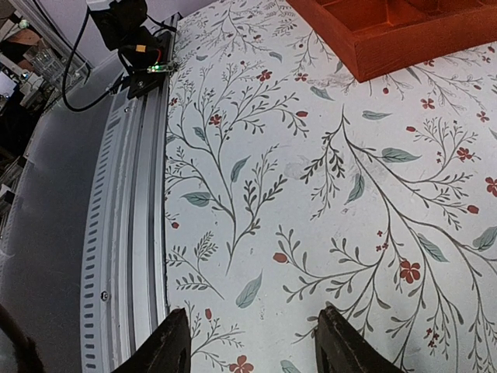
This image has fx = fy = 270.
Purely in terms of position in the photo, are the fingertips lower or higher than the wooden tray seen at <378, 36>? Lower
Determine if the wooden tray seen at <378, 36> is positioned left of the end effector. No
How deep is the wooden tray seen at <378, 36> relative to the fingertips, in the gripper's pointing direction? 16.0 cm
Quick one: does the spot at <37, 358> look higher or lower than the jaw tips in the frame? Lower
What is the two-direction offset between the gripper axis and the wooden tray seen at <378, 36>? Right: 11.1 cm and up: 12.3 cm
